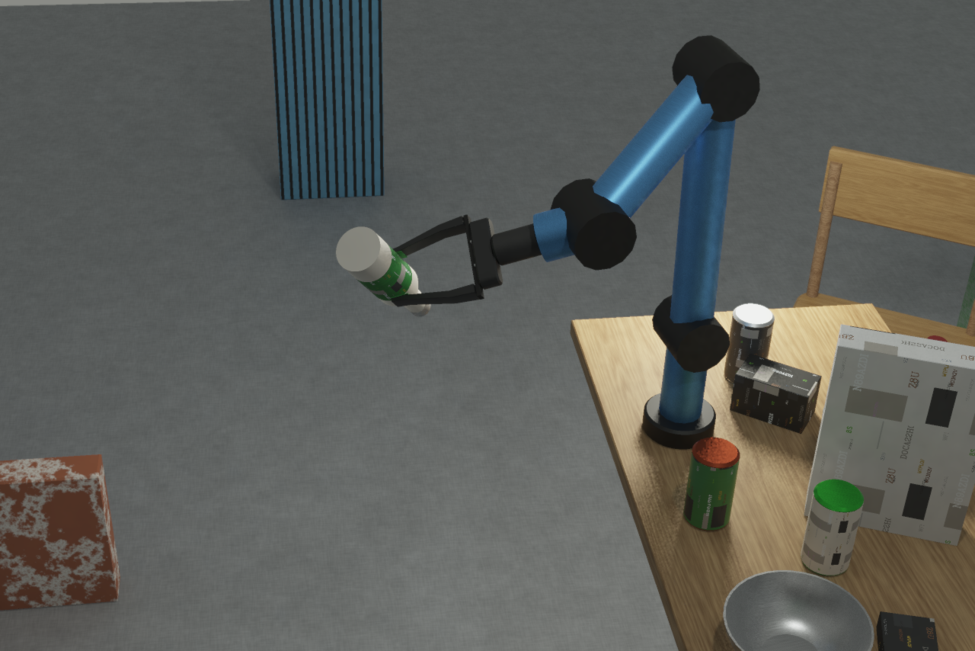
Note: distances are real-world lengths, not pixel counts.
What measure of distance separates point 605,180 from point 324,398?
2124 millimetres

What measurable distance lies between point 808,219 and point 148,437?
2297mm

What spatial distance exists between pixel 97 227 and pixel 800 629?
10.615 feet

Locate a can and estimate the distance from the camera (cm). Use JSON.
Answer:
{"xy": [711, 483], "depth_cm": 195.3}

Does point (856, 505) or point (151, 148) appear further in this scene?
point (151, 148)

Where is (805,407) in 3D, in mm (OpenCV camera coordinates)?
(485, 125, 2168)

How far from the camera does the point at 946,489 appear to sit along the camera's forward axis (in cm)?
194.7

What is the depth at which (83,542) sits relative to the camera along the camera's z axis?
3.056 metres

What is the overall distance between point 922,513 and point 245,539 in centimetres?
181.9

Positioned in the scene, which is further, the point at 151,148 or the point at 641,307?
the point at 151,148

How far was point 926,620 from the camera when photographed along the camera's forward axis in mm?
1830

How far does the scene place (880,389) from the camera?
74.48 inches

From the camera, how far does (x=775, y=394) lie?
2.184m

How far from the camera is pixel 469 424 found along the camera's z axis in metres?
3.738

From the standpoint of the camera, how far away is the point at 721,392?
2.280 meters

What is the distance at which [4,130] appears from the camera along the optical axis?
5.083m

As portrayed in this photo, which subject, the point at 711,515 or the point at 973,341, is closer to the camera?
the point at 711,515

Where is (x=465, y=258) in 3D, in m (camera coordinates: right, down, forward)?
(-0.070, -0.208, 4.441)
